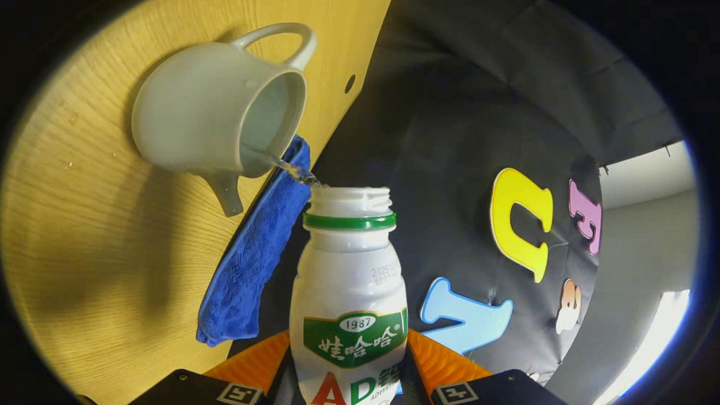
pixel of the bottle: (349, 305)
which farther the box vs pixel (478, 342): Not visible
camera range to pixel (449, 257) (centimetres): 45.9
